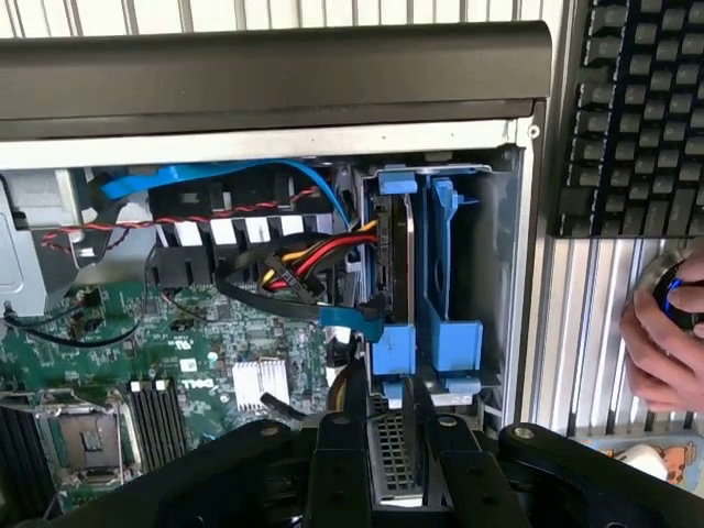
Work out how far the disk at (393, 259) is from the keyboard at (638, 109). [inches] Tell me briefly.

Straight-line distance, the disk at (393, 259) to the keyboard at (638, 109): 9.3 inches.

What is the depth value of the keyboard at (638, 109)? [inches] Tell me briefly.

The keyboard at (638, 109) sits 12.1 inches from the camera.

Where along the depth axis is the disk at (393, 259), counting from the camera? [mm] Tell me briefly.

The depth of the disk at (393, 259) is 209 millimeters.

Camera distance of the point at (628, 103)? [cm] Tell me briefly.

The camera is separated from the point at (628, 103) by 30.4 centimeters.

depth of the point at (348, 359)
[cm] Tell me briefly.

The point at (348, 359) has a depth from the camera of 31.1 centimeters.

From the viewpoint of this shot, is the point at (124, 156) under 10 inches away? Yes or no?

yes

